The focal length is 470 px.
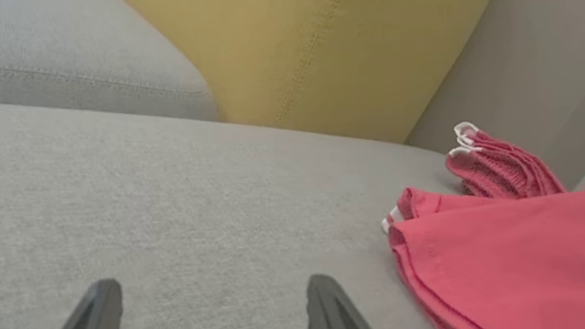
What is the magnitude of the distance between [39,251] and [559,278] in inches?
10.01

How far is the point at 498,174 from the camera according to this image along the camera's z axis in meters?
0.46

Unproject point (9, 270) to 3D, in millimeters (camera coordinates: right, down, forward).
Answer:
(-104, 38, 156)

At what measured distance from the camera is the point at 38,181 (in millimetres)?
213

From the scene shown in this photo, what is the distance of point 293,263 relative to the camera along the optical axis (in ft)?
0.78

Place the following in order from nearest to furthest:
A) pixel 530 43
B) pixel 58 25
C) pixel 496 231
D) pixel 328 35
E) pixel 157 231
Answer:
pixel 157 231 → pixel 496 231 → pixel 58 25 → pixel 328 35 → pixel 530 43

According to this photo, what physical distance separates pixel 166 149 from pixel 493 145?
308mm

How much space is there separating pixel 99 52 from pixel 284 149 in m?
0.27

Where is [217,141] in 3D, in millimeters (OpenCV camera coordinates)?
(-56, -17, 358)

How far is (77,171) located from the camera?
236mm

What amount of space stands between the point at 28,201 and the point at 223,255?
92mm

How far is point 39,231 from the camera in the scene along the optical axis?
0.594ft

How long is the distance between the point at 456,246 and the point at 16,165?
23.6cm

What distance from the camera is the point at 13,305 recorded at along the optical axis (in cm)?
14.3

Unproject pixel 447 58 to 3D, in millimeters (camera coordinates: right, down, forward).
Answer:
(216, -147, 751)

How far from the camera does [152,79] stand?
55.6 cm

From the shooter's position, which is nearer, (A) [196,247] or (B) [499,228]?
(A) [196,247]

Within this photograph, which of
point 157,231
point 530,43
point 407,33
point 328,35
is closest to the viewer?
point 157,231

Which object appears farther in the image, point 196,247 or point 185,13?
point 185,13

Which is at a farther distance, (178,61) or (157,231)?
(178,61)

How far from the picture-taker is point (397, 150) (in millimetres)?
548

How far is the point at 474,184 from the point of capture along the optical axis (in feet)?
1.51
